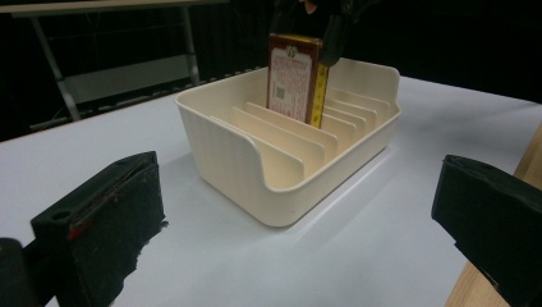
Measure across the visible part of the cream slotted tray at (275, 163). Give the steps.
True span ≈ 23.7 cm
Edge pixels: (198, 168), (401, 111)
Span in the image = √((401 - 198)² + (168 - 111)²) = 211 px
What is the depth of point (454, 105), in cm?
46.5
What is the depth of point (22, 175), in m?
0.315
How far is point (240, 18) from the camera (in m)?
2.068
